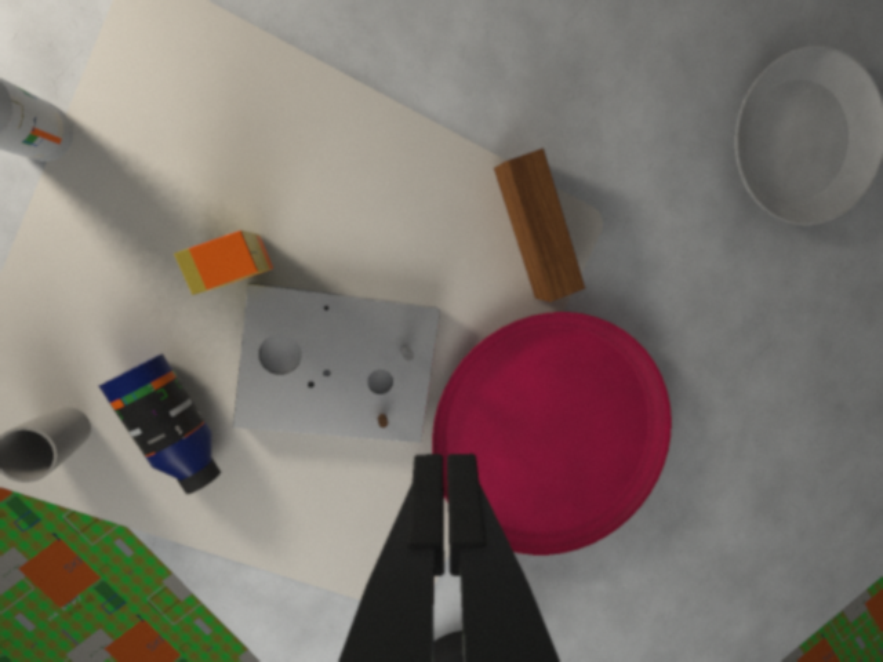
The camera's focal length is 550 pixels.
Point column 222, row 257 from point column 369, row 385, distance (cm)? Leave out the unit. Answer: 16.5
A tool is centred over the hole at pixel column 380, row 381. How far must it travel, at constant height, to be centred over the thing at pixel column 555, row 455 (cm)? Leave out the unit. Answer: 16.8
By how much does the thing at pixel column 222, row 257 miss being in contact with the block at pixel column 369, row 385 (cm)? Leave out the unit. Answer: 0.5
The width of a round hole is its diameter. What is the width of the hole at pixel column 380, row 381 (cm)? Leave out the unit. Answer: 2.2
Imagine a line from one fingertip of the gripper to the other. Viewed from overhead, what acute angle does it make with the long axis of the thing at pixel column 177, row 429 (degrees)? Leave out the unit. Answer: 65
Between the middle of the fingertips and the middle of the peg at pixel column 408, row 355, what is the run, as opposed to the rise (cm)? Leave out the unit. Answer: 3.9
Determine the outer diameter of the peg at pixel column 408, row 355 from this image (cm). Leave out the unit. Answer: 0.8
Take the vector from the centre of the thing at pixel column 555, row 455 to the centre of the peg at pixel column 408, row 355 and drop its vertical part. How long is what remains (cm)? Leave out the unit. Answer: 16.1
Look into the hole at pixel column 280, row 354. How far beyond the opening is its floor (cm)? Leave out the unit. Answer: 1.2
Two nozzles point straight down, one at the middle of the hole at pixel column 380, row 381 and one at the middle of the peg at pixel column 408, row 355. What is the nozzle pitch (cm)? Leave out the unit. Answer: 3.4
